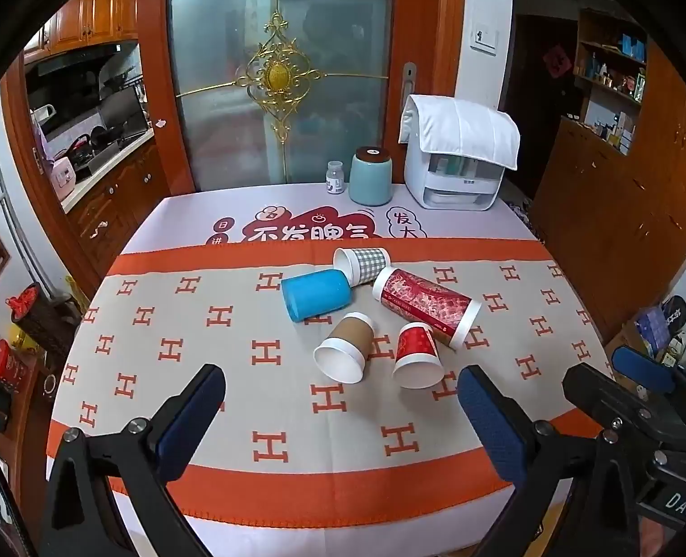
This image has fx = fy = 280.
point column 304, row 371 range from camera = 401 millimeters
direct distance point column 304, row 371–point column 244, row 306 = 170 millimeters
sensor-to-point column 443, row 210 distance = 739 millimeters
